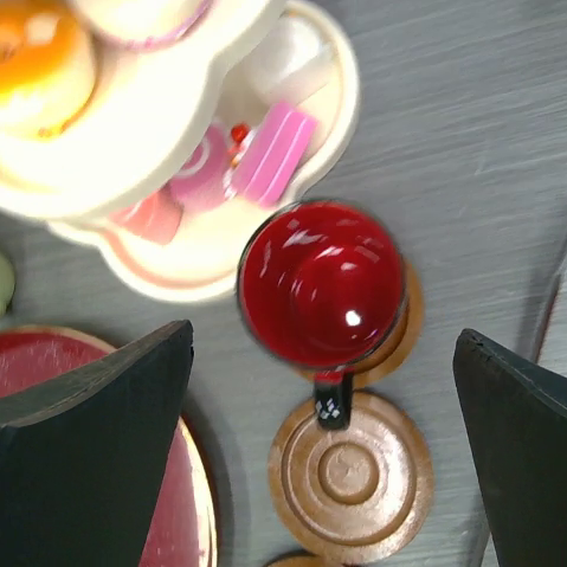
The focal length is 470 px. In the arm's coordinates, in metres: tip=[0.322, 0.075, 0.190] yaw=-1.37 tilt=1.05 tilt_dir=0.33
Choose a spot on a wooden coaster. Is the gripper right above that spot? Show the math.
Wooden coaster: at (352, 490)
Going straight down, the gripper lands at: (361, 346)
Offset right in the image ≈ -0.021 m
Offset up in the image ≈ -0.091 m
Image right, in the arm's axes = (cos(yaw), sin(yaw)) = (cos(-1.37), sin(-1.37)) = (0.199, -0.980)
Image up, in the arm's axes = (-sin(yaw), cos(yaw)) = (0.980, 0.199)
Move = offset right × image right + offset up × image up = -0.021 × (0.199, -0.980) + (-0.091) × (0.980, 0.199) = (-0.093, 0.002) m
Goal = tip + move = (0.322, 0.075) + (-0.093, 0.002) = (0.229, 0.077) m
Length of the move = √((-0.093)² + 0.002²) = 0.093 m
Lined up (within 0.02 m)? 0.093 ≥ 0.02, so no
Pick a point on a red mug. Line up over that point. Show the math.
Red mug: at (322, 300)
Going straight down, the gripper lands at: (361, 346)
Offset right in the image ≈ -0.030 m
Offset up in the image ≈ 0.030 m
Image right, in the arm's axes = (cos(yaw), sin(yaw)) = (cos(-1.37), sin(-1.37)) = (0.199, -0.980)
Image up, in the arm's axes = (-sin(yaw), cos(yaw)) = (0.980, 0.199)
Move = offset right × image right + offset up × image up = -0.030 × (0.199, -0.980) + 0.030 × (0.980, 0.199) = (0.023, 0.035) m
Goal = tip + move = (0.322, 0.075) + (0.023, 0.035) = (0.345, 0.110) m
Length of the move = √(0.023² + 0.035²) = 0.042 m
Lined up before the move (within 0.02 m)? 0.042 ≥ 0.02, so no
